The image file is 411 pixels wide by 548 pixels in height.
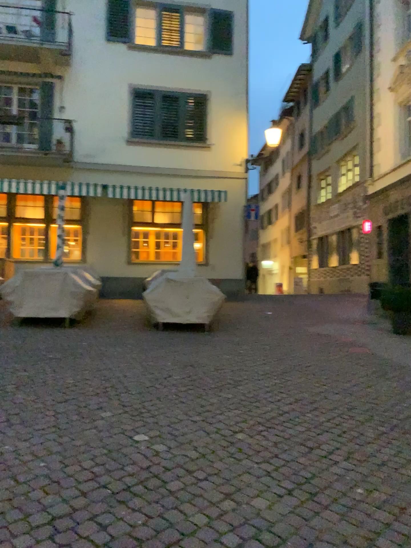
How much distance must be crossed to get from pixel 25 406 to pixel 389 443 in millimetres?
2888

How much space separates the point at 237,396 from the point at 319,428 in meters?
0.93

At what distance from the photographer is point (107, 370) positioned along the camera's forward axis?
16.0 ft

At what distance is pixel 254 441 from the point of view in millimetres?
3350

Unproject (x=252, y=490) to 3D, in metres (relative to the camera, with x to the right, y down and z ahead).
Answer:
(0.28, 1.30, 2.66)

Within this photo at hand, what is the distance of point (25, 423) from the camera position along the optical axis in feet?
11.3

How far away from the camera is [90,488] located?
2600 millimetres

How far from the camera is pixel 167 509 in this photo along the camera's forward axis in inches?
95.3

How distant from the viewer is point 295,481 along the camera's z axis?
109 inches

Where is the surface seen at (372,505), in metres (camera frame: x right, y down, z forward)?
(0.94, 1.33, 2.56)

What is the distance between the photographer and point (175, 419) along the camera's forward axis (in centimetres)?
368

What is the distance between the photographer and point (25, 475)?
269 centimetres

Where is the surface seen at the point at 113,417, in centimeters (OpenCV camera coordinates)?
(-73, 120, 364)

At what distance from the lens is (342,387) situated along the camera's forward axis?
472 cm
